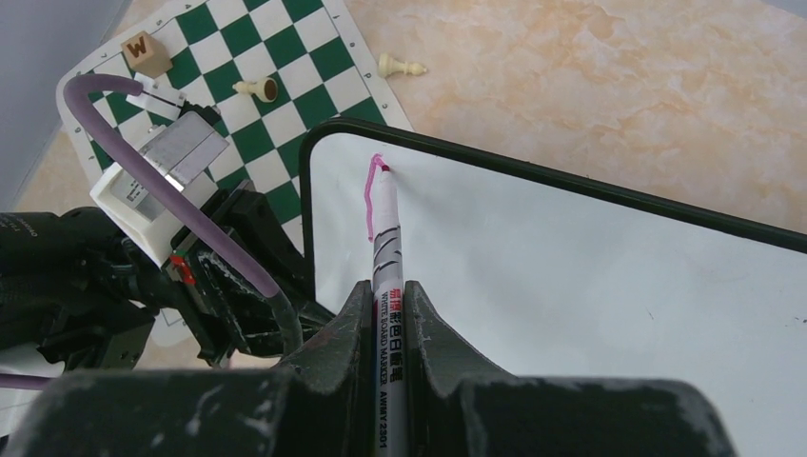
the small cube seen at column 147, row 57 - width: 0.04 meters
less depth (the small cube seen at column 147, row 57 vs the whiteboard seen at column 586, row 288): the whiteboard
